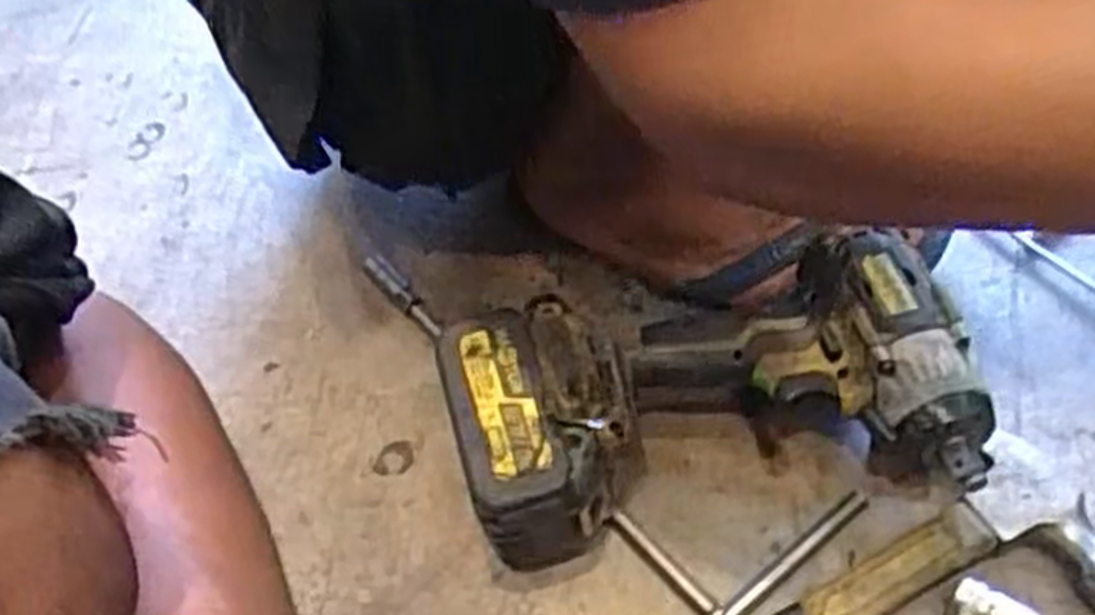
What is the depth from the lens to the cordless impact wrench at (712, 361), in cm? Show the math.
Opposite edges: (457, 449), (970, 346)
Real size across the view ≈ 25.7 cm
Apparent size = √((970 - 457)² + (449 - 346)²) = 523 px
Focal length ≈ 1130 px
Distance = focal length × real size / apparent size = 1130 × 25.7 / 523 = 55.5 cm
